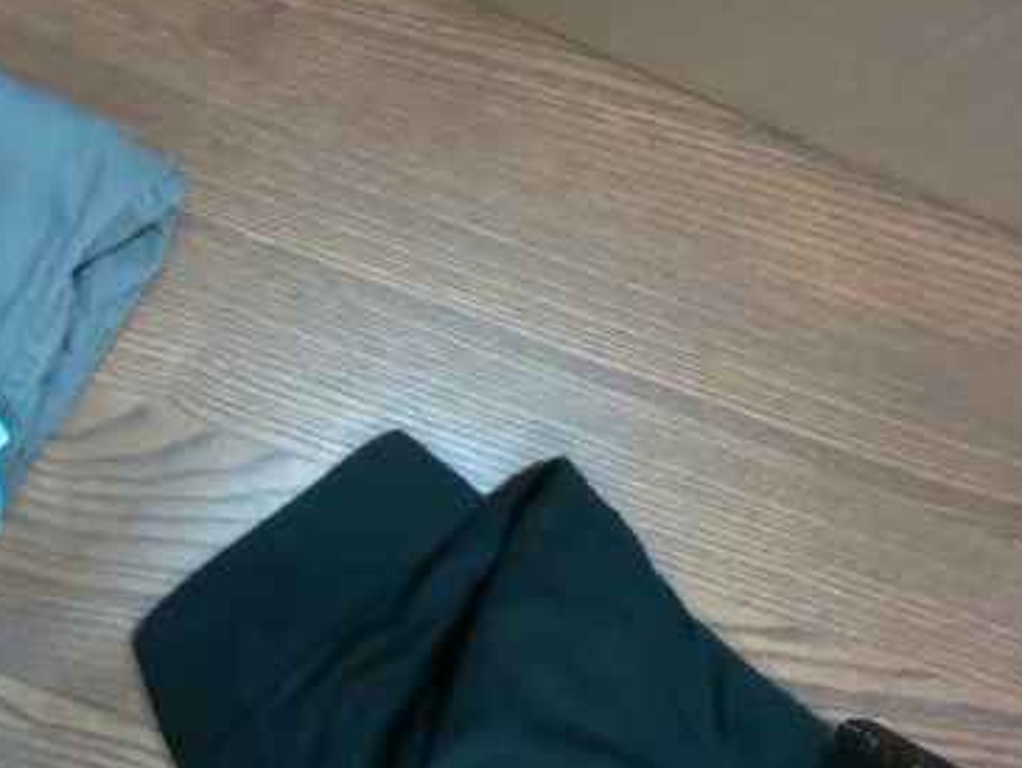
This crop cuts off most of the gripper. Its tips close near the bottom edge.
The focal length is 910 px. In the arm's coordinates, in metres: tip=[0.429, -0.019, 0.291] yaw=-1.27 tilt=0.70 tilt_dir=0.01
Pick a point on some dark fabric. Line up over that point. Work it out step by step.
Dark fabric: pixel (432, 665)
Where the gripper would land: (217, 656)
Gap right in the picture ~ 0.090 m
Gap up in the picture ~ -0.004 m
Picture right, in the arm's axes = (cos(yaw), sin(yaw)) = (cos(-1.27), sin(-1.27)) = (0.296, -0.955)
Picture up, in the arm's axes = (-sin(yaw), cos(yaw)) = (0.955, 0.296)
Move = gap right * picture right + gap up * picture up = 0.090 * (0.296, -0.955) + (-0.004) * (0.955, 0.296) = (0.023, -0.087) m
New position = tip + move = (0.429, -0.019) + (0.023, -0.087) = (0.452, -0.106) m
Length of the move = sqrt(0.023**2 + (-0.087)**2) = 0.090 m
Lined up before the move (within 0.02 m)? 0.090 >= 0.02, so no
